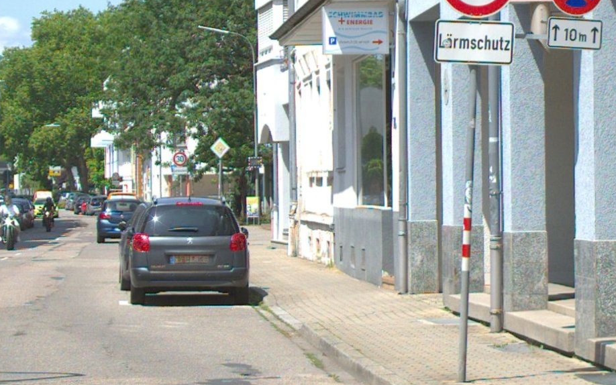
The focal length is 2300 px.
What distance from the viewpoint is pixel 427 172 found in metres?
30.9

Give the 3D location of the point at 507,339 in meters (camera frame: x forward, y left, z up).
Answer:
(22.51, -1.95, -1.43)

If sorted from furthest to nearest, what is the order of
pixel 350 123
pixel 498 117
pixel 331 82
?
pixel 331 82
pixel 350 123
pixel 498 117

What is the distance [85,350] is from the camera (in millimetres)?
22311

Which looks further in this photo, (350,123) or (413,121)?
(350,123)

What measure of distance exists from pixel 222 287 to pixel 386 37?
423 cm

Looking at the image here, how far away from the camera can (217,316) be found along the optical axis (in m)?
29.0

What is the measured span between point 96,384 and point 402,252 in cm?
1530

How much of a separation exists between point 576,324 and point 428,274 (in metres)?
10.1

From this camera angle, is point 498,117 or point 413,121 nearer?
point 498,117

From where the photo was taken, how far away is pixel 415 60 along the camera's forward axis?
31517 mm

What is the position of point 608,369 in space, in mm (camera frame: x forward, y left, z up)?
(18625, -2429, -1423)

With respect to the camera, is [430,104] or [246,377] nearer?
[246,377]

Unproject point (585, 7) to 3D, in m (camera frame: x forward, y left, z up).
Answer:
(17.14, -2.06, 1.36)

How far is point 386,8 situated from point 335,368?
1161cm

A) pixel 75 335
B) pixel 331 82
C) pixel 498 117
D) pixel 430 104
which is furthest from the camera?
pixel 331 82

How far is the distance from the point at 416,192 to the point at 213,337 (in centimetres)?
732

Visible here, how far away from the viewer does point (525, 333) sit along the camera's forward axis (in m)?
23.0

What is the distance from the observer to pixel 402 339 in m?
23.1

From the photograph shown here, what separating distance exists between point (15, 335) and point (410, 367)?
21.6 feet

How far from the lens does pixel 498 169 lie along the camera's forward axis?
26880mm

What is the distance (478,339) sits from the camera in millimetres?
22793

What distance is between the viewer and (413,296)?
30.7 m
